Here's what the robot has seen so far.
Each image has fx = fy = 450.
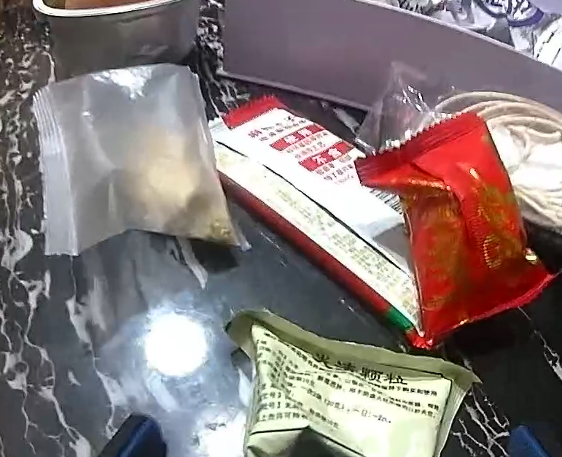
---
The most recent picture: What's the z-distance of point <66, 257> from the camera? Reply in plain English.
About 6.1 inches from the camera.
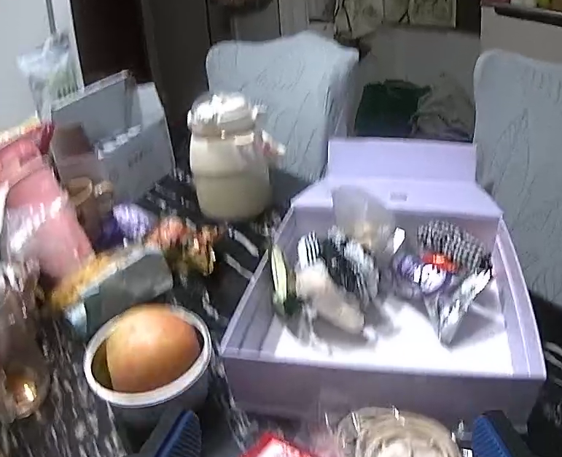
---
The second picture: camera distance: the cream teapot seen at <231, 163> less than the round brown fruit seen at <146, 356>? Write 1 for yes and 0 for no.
0
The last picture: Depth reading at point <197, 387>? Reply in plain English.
The depth is 11.9 inches.
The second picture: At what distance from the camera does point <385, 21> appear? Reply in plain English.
87.7 inches or so.
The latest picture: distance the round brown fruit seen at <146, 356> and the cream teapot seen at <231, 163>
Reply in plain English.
I get 11.7 inches.
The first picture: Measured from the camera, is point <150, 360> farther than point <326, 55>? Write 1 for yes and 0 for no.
0
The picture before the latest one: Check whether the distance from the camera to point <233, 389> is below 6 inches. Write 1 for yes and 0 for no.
1
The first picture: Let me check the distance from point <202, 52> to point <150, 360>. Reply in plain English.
Approximately 7.7 inches.
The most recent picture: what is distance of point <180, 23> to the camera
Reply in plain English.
About 127.2 inches.
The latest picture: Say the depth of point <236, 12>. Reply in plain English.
Roughly 94.4 inches.
